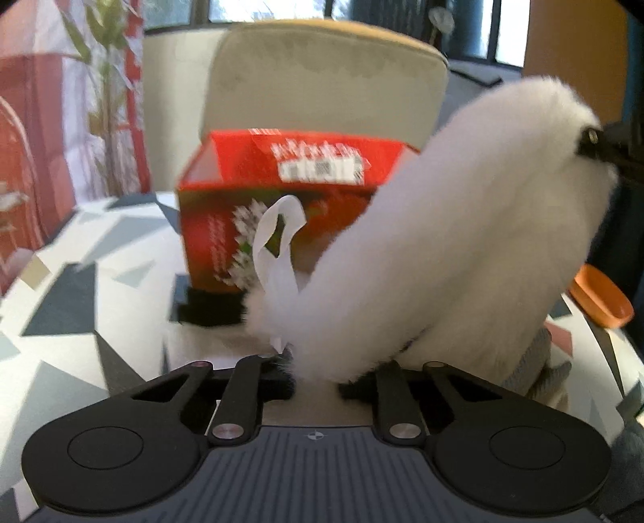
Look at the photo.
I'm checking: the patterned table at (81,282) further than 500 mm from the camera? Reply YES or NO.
NO

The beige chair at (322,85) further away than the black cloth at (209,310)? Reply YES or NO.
YES

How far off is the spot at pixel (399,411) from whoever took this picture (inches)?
2.6 in

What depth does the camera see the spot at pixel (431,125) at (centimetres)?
53.6 cm

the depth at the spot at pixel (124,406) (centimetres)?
6.1 cm

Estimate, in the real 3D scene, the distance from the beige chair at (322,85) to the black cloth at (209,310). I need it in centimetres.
37.8 cm

